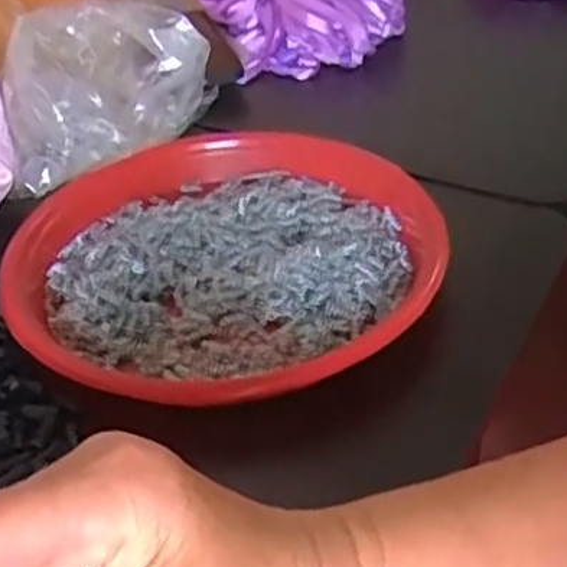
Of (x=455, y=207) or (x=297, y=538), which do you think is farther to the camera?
(x=455, y=207)

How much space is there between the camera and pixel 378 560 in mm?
256

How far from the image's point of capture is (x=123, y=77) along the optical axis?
0.623m

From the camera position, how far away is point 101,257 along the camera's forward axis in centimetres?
48.1

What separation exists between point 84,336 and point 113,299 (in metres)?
0.025

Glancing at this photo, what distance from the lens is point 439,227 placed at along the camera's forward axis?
1.535 feet

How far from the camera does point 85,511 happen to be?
217mm

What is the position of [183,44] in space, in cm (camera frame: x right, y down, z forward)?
(-7.2, -17.3, 60.9)

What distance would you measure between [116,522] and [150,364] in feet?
0.670

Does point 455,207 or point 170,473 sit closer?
point 170,473

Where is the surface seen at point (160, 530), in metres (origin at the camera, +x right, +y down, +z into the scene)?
(-0.032, 0.064, 0.220)

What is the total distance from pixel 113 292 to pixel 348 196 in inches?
6.60

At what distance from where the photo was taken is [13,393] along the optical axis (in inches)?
16.13

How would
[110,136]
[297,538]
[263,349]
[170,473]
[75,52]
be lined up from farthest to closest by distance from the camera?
[75,52] → [110,136] → [263,349] → [297,538] → [170,473]

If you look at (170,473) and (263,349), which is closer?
(170,473)

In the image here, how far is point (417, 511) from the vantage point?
0.906 ft

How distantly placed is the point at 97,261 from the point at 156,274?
0.123 feet

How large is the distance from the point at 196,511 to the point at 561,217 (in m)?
0.369

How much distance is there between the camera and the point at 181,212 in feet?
1.672

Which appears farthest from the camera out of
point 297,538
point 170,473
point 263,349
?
point 263,349

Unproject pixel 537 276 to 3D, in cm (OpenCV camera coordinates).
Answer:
(17.0, -0.5, 55.1)

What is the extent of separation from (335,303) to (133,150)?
0.197 meters

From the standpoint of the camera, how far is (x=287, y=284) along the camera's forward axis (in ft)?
1.468
